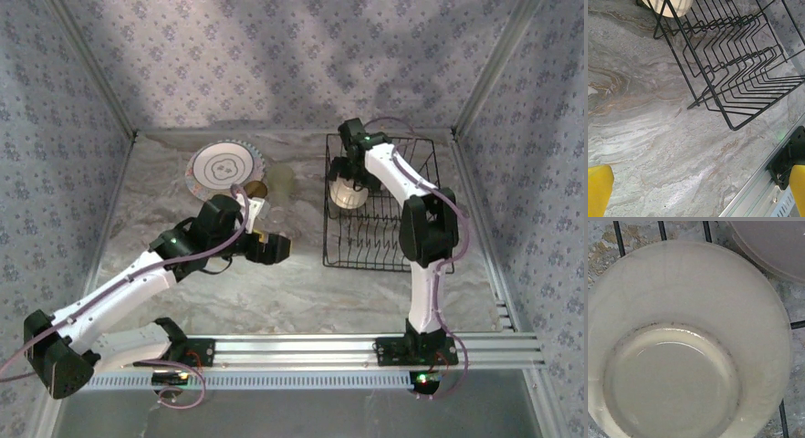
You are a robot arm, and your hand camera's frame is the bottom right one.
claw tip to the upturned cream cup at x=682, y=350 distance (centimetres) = 1.7
